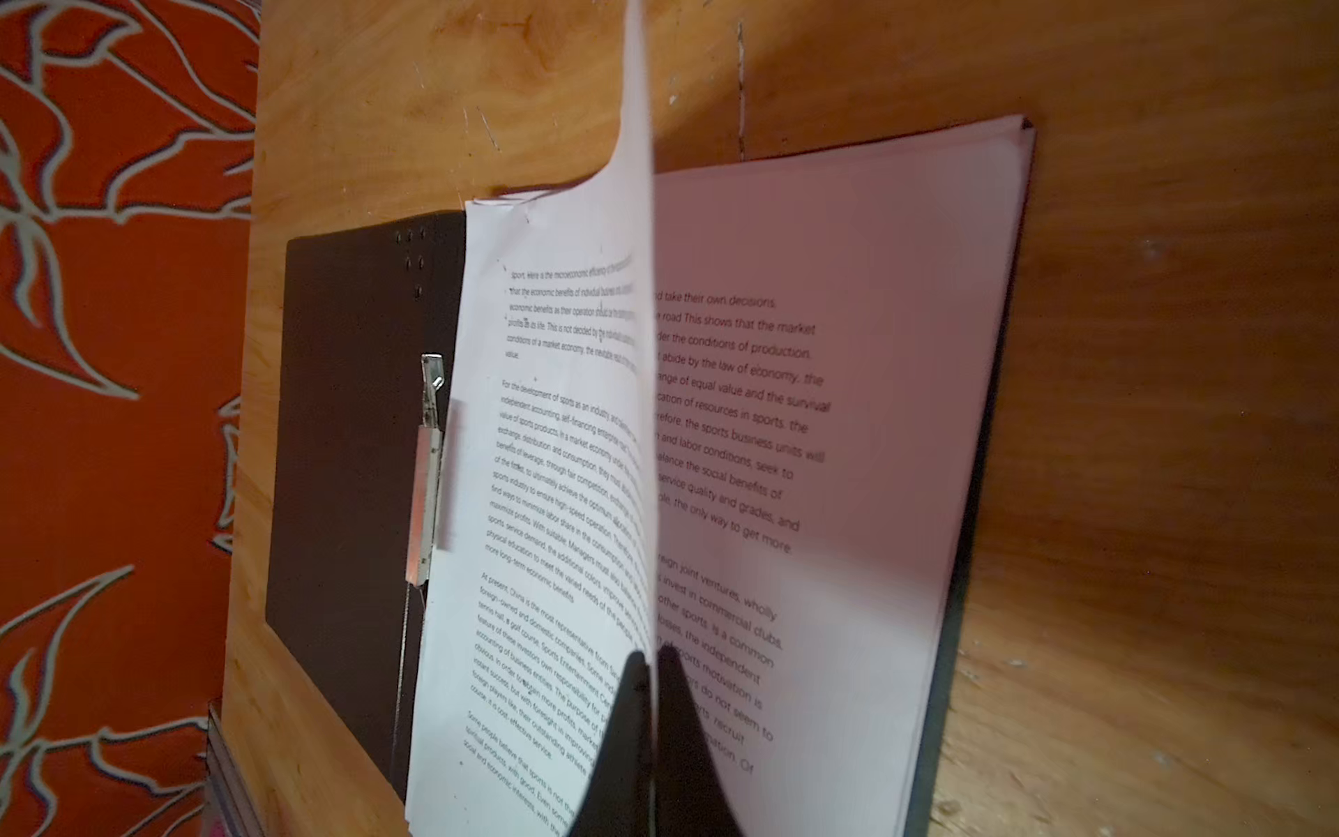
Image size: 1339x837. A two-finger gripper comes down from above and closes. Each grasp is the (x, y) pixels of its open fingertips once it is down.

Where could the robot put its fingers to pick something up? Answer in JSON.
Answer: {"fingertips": [[406, 527], [453, 545]]}

